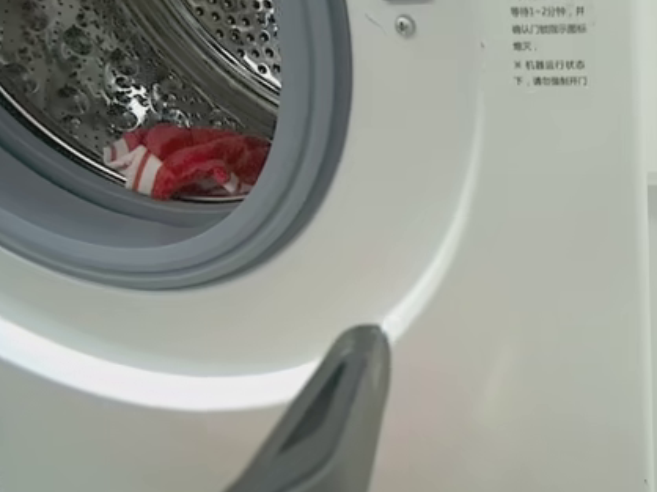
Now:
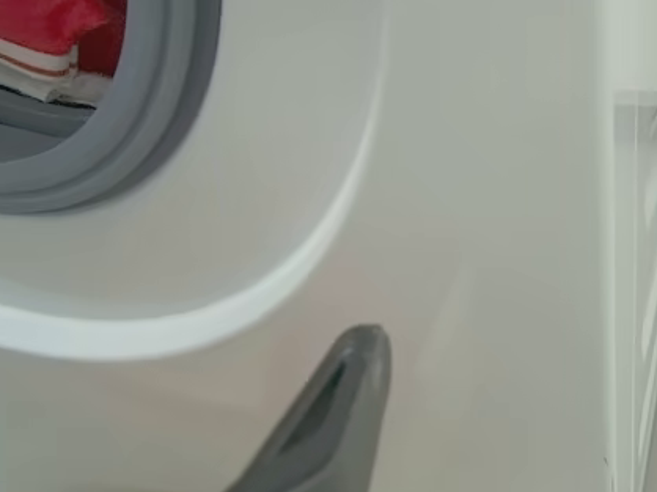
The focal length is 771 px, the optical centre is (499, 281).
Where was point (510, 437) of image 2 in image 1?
[565, 464]
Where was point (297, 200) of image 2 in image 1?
[396, 271]
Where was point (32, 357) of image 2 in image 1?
[155, 411]
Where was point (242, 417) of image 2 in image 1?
hidden
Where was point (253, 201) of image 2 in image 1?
[359, 274]
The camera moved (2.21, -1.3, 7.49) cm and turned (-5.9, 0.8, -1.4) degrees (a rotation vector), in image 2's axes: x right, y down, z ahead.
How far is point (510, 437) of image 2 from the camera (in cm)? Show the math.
In image 1: (565, 464)
Lens distortion: small
Without the rotation = (565, 464) rotated by (5.9, -0.8, 1.4) degrees = (550, 383)
Parallax in y = 383 − 437 = -54 px
Pixels from centre = 383 − 281 = 102 px
Depth = (focal length × move down − pixels from centre × move ahead) / parallax = (771 × (-1.3) − 102 × 7.49) / (-54) = (-1002.3 − 763.98) / (-54) = -1766.28 / (-54) = 32.7 cm
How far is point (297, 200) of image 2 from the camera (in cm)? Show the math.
In image 1: (396, 271)
Lens distortion: small
Without the rotation = (396, 271) rotated by (5.9, -0.8, 1.4) degrees = (386, 188)
Parallax in x = 386 − 297 = 89 px
Pixels from centre = 386 − 499 = -113 px
Depth = (focal length × move right − pixels from centre × move ahead) / parallax = (771 × 2.21 − (-113) × 7.49) / 89 = (1703.91 − (-846.37)) / 89 = 2550.28 / 89 = 28.7 cm
